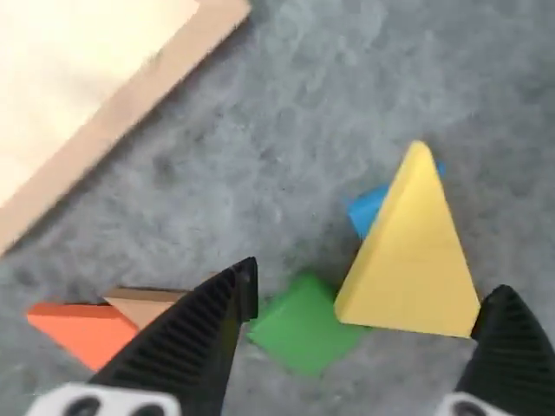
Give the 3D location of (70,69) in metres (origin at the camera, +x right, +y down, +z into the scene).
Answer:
(-0.061, -0.040, 0.119)

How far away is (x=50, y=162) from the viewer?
5.09 inches

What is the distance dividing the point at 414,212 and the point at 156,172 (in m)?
0.087

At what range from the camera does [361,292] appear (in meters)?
0.134

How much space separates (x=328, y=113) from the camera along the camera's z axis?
0.132 meters

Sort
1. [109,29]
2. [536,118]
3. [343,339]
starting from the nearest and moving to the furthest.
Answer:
1. [109,29]
2. [536,118]
3. [343,339]

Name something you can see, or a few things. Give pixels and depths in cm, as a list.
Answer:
- green square (303, 326): 15.5 cm
- yellow triangle (408, 252): 12.9 cm
- orange triangle (74, 329): 15.0 cm

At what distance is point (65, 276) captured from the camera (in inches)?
5.92

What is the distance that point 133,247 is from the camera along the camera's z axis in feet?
0.485

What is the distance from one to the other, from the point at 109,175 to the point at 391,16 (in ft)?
0.344

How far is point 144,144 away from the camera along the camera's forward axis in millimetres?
132

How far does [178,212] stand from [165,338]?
0.061 metres

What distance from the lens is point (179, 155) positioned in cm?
13.5

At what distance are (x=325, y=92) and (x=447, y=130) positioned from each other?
45mm

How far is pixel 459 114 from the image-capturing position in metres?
0.135

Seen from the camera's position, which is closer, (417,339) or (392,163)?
(392,163)

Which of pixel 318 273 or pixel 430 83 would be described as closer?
pixel 430 83

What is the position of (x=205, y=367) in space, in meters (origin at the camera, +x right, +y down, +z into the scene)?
(-0.015, 0.035, 0.085)
